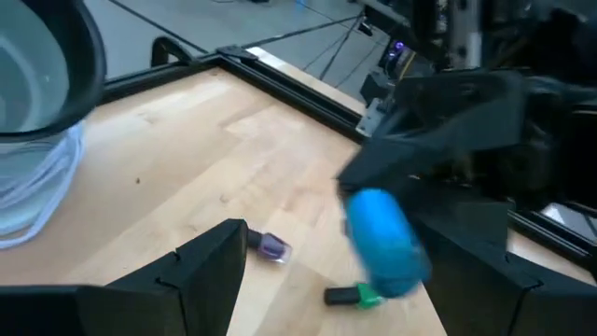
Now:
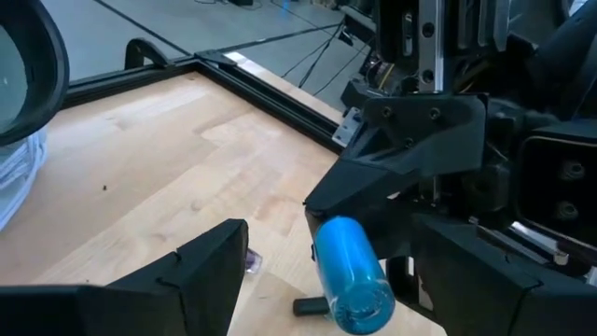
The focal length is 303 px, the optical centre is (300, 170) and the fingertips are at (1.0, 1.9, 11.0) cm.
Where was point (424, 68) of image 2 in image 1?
[459, 44]
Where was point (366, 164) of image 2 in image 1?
[396, 141]
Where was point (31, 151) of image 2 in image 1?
[71, 145]
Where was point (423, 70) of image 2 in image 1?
[458, 46]
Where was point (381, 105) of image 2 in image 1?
[412, 84]
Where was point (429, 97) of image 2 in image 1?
[463, 73]
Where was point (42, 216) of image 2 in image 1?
[82, 207]
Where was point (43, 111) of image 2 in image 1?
[84, 103]
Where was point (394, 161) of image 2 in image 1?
[425, 138]
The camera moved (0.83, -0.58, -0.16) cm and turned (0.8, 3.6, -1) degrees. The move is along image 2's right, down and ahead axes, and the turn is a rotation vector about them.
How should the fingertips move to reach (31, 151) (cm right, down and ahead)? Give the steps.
In image 1: (71, 145)
Lens distortion: small
Without the rotation = (71, 145) rotated by (-0.8, -3.6, 1) degrees = (40, 144)
Parallax in x = 40 - 31 = 9 px, too small to triangulate
Depth by eye: about 24.0 cm
Right of the camera: about -21.6 cm
Down from the camera: about -1.5 cm
From the fingertips = (right, down, depth) - fingertips = (-21.6, -1.5, 24.0) - (1.0, 1.9, 11.0) = (-22.6, -3.4, 13.0) cm
Between the fingers? no
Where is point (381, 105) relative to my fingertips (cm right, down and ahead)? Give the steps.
In image 1: (412, 84)
Lens distortion: small
Without the rotation = (412, 84) rotated by (-0.8, -3.6, 1) degrees = (392, 92)
Parallax in y = 92 - 105 = -13 px
Pixels from centre = 92 - 170 = -78 px
Depth = (focal length * move down - pixels from centre * move ahead) / parallax = (303 * (-0.58) - (-78) * (-0.16)) / (-13) = (-175.74 - 12.48) / (-13) = -188.22 / (-13) = 14.5 cm
Right of the camera = (x - centre x) * depth / focal length = (381 - 300) * 14.5 / 303 = 3.9 cm
Down from the camera = (y - centre y) * depth / focal length = (105 - 170) * 14.5 / 303 = -3.1 cm
From the fingertips = (right, down, depth) - fingertips = (3.9, -3.1, 14.5) - (1.0, 1.9, 11.0) = (2.9, -5.0, 3.5) cm
Between the fingers? no
